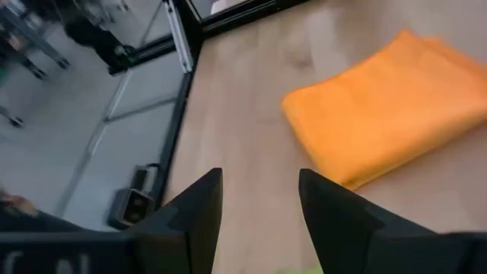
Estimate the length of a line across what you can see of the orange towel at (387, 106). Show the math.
Actual span ≈ 21.4 cm
Opposite edges: (306, 151), (472, 60)
Apparent span = sqrt((472 - 306)^2 + (151 - 60)^2) = 189 px
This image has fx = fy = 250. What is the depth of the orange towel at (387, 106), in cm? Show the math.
Distance from the camera = focal length * actual span / apparent span = 250 * 21.4 / 189 = 28.3 cm
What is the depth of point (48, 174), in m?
2.020
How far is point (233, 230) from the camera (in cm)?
28.1
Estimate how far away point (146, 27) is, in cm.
343.7
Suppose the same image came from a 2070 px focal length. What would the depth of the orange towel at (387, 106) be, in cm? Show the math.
Distance from the camera = focal length * actual span / apparent span = 2070 * 21.4 / 189 = 234.4 cm
